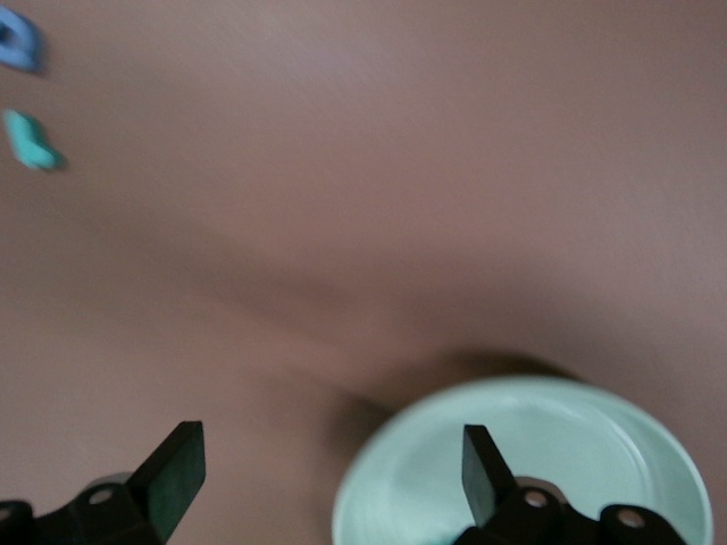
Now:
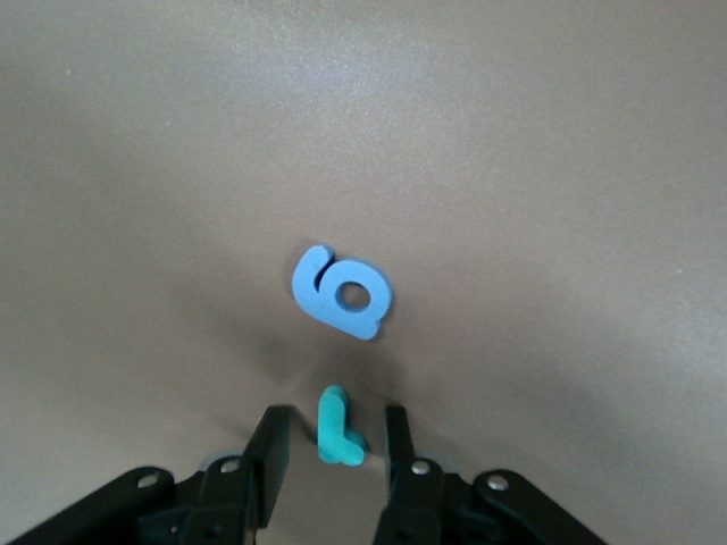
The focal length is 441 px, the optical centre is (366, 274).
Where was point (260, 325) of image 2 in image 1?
out of view
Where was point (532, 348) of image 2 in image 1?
[135, 54]
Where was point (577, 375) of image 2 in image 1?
[170, 68]
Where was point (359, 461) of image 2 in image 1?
[40, 156]
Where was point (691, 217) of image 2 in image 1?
out of view
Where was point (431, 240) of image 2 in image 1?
out of view
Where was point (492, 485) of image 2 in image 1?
on the gripper
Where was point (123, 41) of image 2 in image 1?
out of view
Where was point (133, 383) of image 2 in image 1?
out of view
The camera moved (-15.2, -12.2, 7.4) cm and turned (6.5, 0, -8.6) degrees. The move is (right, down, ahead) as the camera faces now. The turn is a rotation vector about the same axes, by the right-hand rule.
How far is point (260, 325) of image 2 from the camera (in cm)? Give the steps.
Match in image 1: out of view, so can't triangulate
Depth: about 15.6 cm
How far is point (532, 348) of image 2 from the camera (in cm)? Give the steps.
Match in image 1: (135, 54)
Lens distortion: small
With the camera's turn undone = (135, 54) rotated by (-6.5, 0, 8.6) degrees = (177, 83)
Parallax in x = 177 - 532 = -355 px
Pixels from centre = 177 - 366 = -189 px
Depth = (focal length * move right - pixels from centre * move ahead) / parallax = (441 * (-15.2) - (-189) * 7.4) / (-355) = (-6703.2 - (-1398.6)) / (-355) = -5304.6 / (-355) = 14.9 cm
